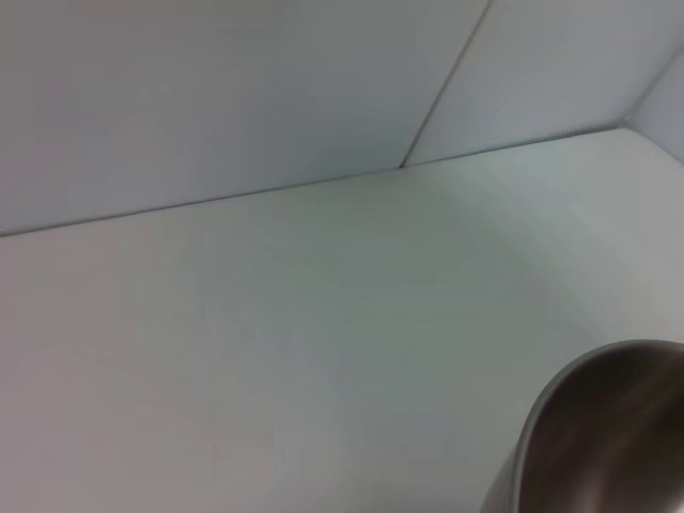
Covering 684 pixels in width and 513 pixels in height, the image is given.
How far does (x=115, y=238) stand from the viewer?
352 mm

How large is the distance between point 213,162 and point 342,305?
111 mm

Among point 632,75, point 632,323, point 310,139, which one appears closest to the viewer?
point 310,139

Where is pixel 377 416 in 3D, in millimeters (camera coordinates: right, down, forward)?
(22, 79, 327)

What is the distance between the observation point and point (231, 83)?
0.339m

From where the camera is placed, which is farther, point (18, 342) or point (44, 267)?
point (44, 267)

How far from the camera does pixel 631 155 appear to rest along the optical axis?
0.699 m

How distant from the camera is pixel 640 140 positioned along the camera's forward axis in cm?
74.0

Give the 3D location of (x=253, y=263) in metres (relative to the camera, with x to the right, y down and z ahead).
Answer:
(-0.047, 0.003, 0.375)

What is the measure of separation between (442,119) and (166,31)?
0.254 meters

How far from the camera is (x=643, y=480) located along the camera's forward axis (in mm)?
312

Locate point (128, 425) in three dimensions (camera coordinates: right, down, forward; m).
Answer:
(-0.088, 0.071, 0.279)

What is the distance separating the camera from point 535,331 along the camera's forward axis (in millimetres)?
422

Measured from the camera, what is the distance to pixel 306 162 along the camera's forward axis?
0.429 m

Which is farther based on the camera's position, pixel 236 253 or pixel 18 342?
pixel 236 253

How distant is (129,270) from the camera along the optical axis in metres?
0.339

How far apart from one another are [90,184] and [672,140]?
65.8 cm

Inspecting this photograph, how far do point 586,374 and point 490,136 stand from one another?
12.93 inches

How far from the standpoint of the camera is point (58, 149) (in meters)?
0.306

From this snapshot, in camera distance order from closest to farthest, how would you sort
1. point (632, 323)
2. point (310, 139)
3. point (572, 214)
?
point (310, 139)
point (632, 323)
point (572, 214)

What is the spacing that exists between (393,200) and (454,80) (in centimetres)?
9.4

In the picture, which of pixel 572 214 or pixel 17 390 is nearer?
pixel 17 390

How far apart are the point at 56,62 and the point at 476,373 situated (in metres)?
0.266
